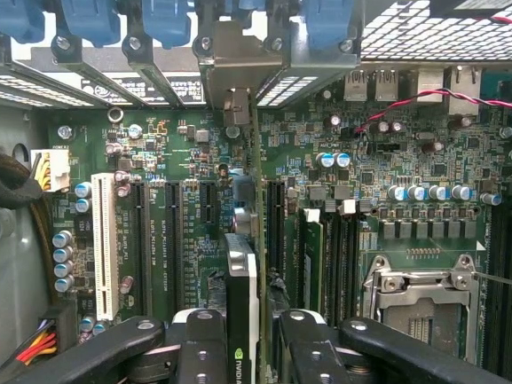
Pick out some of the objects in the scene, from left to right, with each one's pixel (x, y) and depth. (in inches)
1. blue silver capacitor: [82, 190]; 8.1 in
2. blue silver capacitor: [82, 206]; 8.1 in
3. white PCI slot: [105, 237]; 8.0 in
4. black expansion slot: [139, 193]; 8.2 in
5. black expansion slot: [173, 190]; 8.3 in
6. black expansion slot: [208, 189]; 8.3 in
7. black expansion slot: [275, 199]; 8.3 in
8. blue silver capacitor: [325, 160]; 8.1 in
9. green computer motherboard: [329, 209]; 7.8 in
10. blue silver capacitor: [342, 160]; 8.1 in

